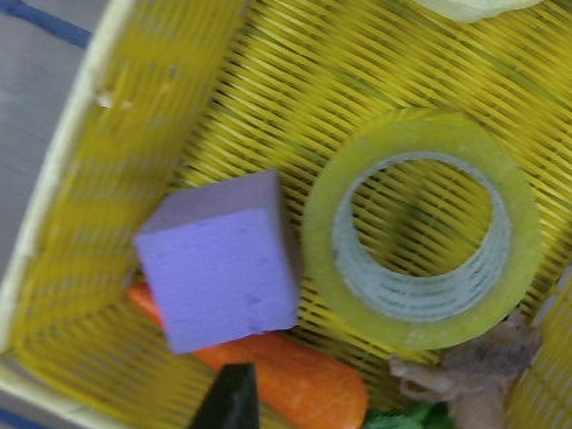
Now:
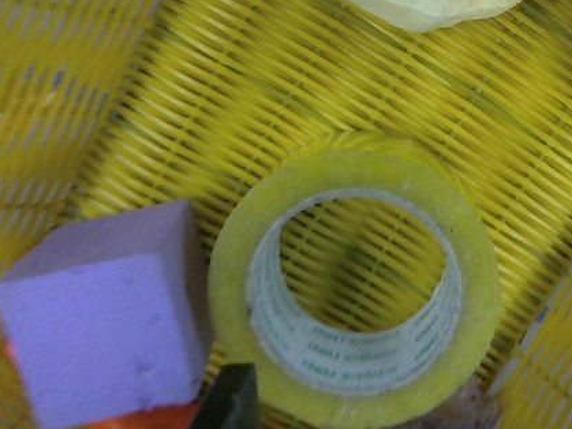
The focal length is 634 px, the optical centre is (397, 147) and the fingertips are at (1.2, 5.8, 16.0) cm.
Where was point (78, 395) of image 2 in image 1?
[203, 323]
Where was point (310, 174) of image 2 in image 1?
[383, 141]
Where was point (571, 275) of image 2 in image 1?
out of view
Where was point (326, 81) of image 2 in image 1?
[388, 66]
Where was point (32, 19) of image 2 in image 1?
[155, 24]
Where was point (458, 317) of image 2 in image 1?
[507, 254]
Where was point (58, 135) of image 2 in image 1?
[170, 119]
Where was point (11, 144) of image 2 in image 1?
[137, 126]
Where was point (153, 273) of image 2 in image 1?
[261, 224]
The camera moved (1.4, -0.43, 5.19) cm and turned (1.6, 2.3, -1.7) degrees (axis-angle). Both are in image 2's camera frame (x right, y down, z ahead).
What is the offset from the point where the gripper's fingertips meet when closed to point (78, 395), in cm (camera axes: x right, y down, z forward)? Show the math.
In image 1: (203, 323)
Lens distortion: small
Without the rotation = (203, 323) rotated by (-1.6, -2.3, 1.7) degrees = (168, 338)
Disparity in x = 168 - 78 = 90 px
Pixels from centre = 168 - 397 = -229 px
Depth = (focal length · move right - pixels from centre · move ahead) / disparity = (634 · 1.4 - (-229) · 5.19) / 90 = (887.6 - (-1188.51)) / 90 = 2076.11 / 90 = 23.1 cm
Right of the camera = (x - centre x) · depth / focal length = (78 - 397) · 23.1 / 634 = -11.6 cm
Down from the camera = (y - centre y) · depth / focal length = (395 - 147) · 23.1 / 634 = 9.0 cm
From the fingertips = (right, down, depth) - fingertips = (-11.6, 9.0, 23.1) - (1.2, 5.8, 16.0) = (-12.8, 3.2, 7.1) cm
Is that point where the fingertips would close? no
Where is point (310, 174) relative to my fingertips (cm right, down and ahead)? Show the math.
In image 1: (383, 141)
Lens distortion: small
Without the rotation = (383, 141) rotated by (-1.6, -2.3, 1.7) degrees = (357, 158)
Disparity in x = 357 - 310 = 47 px
Pixels from centre = 357 - 397 = -40 px
Depth = (focal length · move right - pixels from centre · move ahead) / disparity = (634 · 1.4 - (-40) · 5.19) / 47 = (887.6 - (-207.6)) / 47 = 1095.2 / 47 = 23.3 cm
Right of the camera = (x - centre x) · depth / focal length = (310 - 397) · 23.3 / 634 = -3.2 cm
Down from the camera = (y - centre y) · depth / focal length = (174 - 147) · 23.3 / 634 = 1.0 cm
From the fingertips = (right, down, depth) - fingertips = (-3.2, 1.0, 23.3) - (1.2, 5.8, 16.0) = (-4.4, -4.8, 7.3) cm
Is that point where the fingertips would close? no
